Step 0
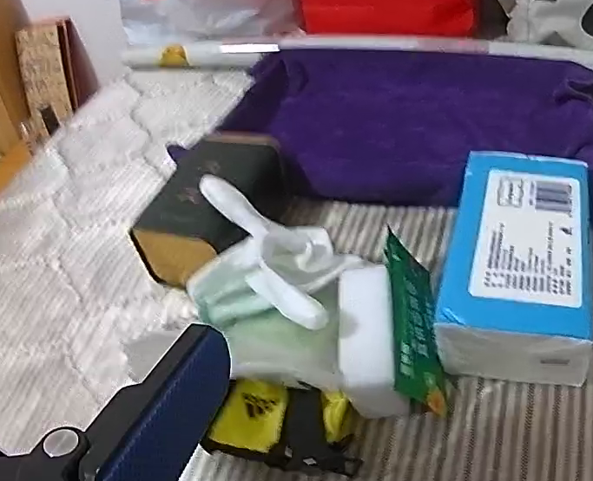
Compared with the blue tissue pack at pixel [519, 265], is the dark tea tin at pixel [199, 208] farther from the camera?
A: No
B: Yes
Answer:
B
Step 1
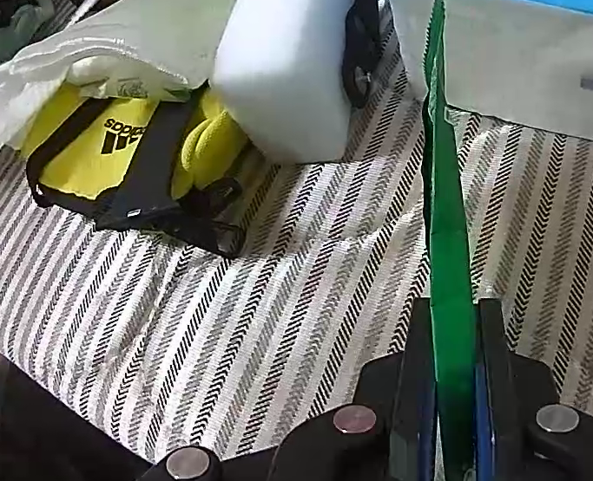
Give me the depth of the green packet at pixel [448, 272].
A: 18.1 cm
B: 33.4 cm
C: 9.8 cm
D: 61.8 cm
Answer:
C
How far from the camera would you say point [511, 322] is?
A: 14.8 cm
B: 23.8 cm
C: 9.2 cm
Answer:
A
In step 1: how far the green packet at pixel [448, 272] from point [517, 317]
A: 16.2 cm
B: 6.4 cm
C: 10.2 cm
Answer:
B
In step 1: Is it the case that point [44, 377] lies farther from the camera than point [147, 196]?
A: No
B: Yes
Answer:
B
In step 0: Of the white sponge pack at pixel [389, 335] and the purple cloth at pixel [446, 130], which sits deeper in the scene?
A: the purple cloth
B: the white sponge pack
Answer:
A
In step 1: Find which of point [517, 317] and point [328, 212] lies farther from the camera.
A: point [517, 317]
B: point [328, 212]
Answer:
B
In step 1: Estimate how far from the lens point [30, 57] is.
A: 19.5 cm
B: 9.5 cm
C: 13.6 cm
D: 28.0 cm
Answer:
A
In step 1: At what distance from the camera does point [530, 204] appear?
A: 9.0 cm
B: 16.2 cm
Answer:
B
